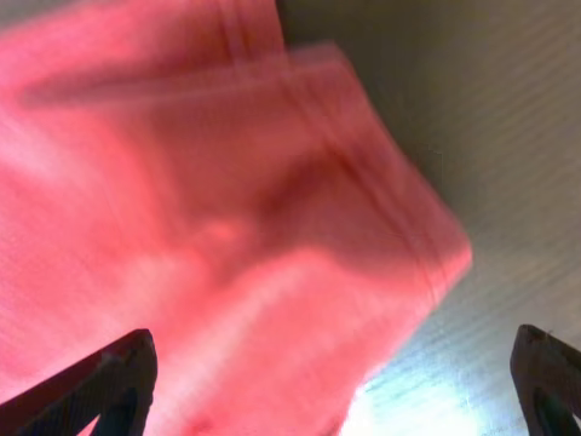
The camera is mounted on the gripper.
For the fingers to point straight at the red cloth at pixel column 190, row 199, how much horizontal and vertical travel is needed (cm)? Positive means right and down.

-5.1, -1.8

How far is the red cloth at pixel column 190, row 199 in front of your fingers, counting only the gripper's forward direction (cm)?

6.0

